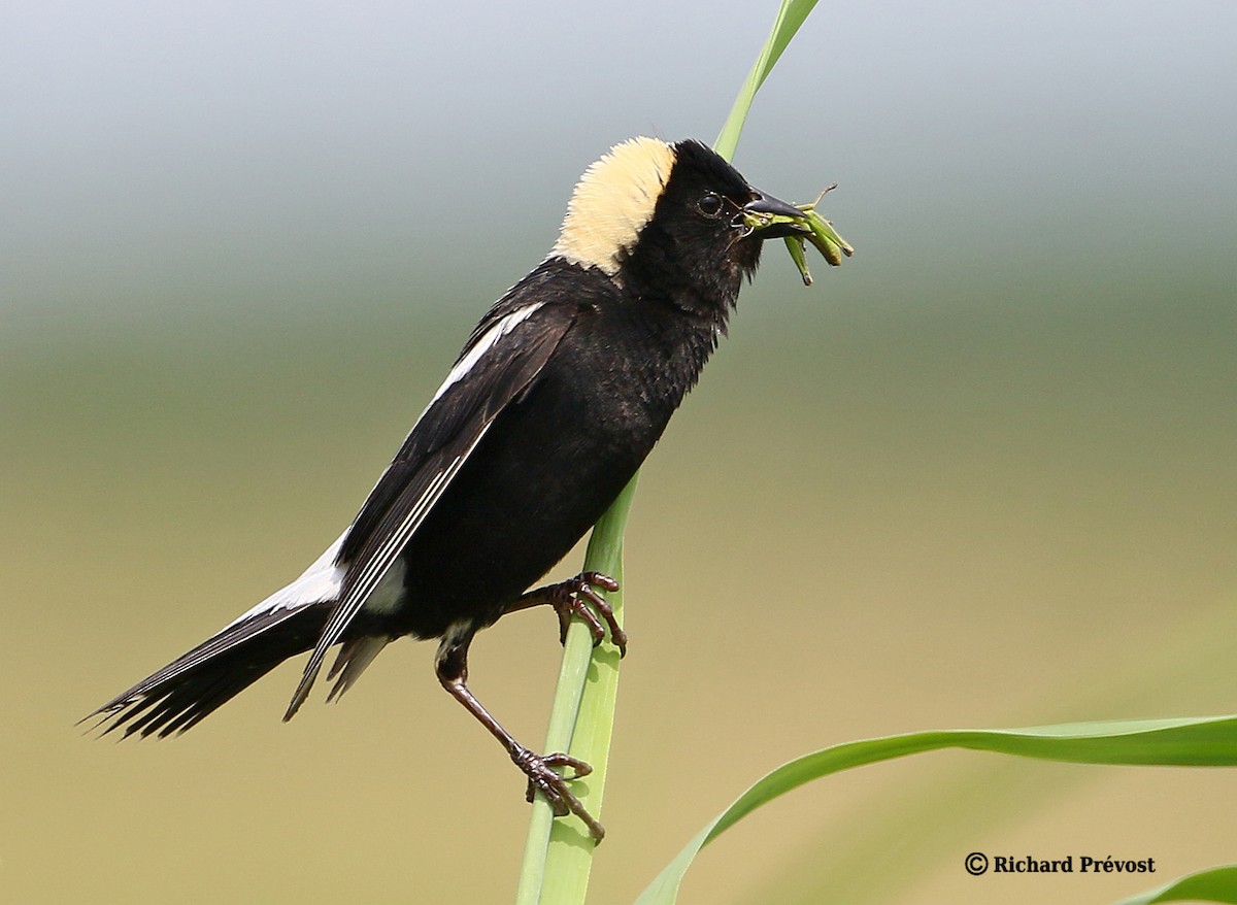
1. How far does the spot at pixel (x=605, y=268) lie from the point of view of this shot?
34.7 cm
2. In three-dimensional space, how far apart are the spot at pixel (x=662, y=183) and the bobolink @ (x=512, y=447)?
6.5 cm
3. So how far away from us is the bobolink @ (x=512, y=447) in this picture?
33.3 cm
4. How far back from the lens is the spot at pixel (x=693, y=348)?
33.9 cm
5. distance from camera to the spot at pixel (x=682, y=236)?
34.6 cm
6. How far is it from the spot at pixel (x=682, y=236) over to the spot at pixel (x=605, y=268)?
1.7 cm
